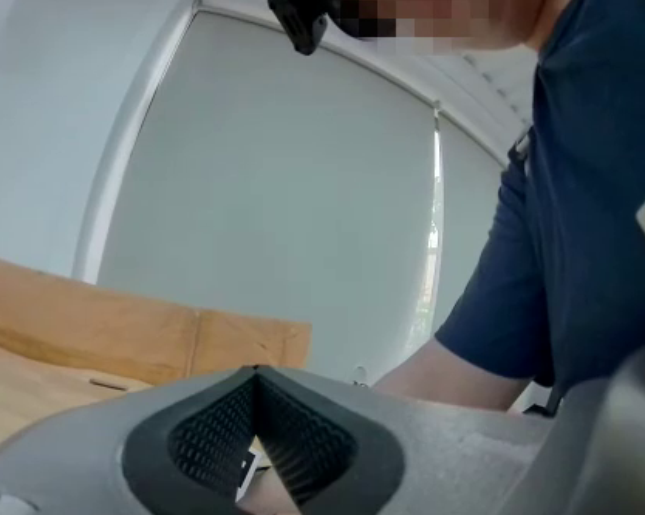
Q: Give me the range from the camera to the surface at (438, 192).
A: Roughly 1577 millimeters.
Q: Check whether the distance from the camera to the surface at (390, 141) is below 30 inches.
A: No.
